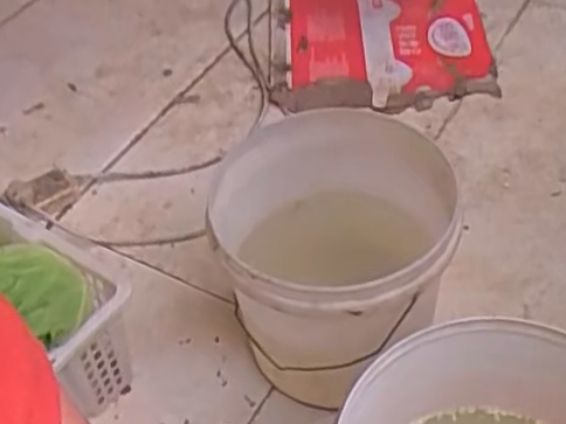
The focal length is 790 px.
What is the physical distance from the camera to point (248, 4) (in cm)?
121.9

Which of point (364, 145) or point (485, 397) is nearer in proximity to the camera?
point (485, 397)

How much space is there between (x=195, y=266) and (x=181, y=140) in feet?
0.774

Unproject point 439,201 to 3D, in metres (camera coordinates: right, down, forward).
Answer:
(0.155, -0.011, 0.780)

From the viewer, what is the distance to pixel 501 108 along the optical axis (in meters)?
1.137

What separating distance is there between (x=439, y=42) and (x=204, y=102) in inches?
14.75

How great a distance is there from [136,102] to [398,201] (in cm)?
46.0

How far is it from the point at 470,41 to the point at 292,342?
2.016 ft

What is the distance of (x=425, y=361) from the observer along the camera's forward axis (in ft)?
2.120

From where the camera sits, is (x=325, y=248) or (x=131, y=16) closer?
(x=325, y=248)

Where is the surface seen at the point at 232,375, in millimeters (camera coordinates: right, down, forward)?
(-57, 185, 893)

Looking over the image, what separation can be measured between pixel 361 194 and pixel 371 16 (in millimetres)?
424

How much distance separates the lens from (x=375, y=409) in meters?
0.645

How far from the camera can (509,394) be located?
65.8cm

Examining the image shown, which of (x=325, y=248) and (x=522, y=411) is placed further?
(x=325, y=248)

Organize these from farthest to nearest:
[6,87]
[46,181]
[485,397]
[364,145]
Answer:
[6,87] → [46,181] → [364,145] → [485,397]

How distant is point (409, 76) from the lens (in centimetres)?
113.9

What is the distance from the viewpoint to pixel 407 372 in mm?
646

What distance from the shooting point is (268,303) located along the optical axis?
2.299ft

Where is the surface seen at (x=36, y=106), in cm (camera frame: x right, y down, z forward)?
(-35.2, -15.0, 116.7)

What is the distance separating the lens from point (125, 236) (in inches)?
40.64

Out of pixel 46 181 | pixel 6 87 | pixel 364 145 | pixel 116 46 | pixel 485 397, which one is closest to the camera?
pixel 485 397

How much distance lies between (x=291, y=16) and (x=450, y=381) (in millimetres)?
698
